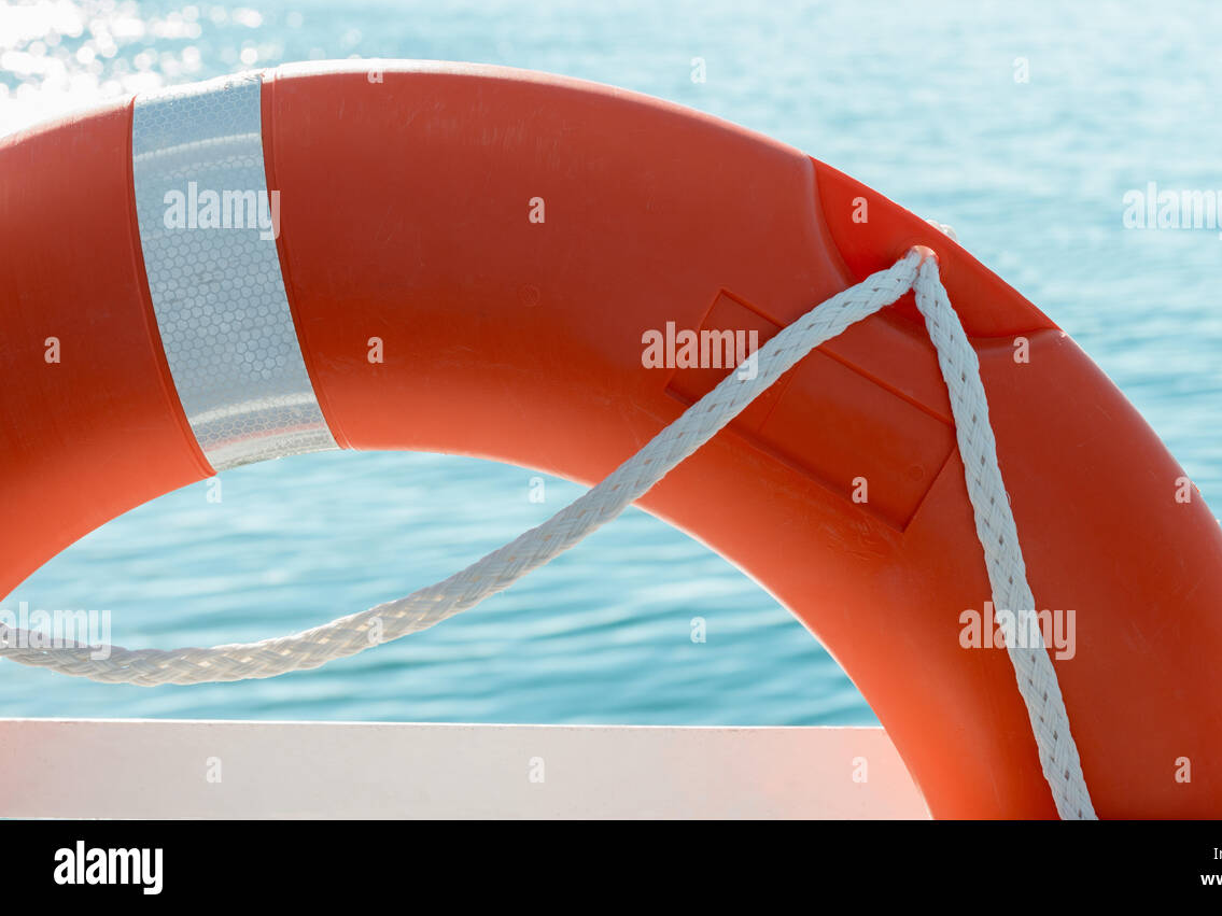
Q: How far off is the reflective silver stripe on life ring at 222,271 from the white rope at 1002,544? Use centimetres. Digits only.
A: 31.2
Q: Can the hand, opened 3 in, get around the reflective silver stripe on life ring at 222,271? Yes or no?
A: yes
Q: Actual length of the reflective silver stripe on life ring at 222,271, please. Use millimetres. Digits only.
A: 143
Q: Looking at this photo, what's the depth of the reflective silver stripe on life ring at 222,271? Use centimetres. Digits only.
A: 88.3
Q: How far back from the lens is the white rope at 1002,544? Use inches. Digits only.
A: 34.2
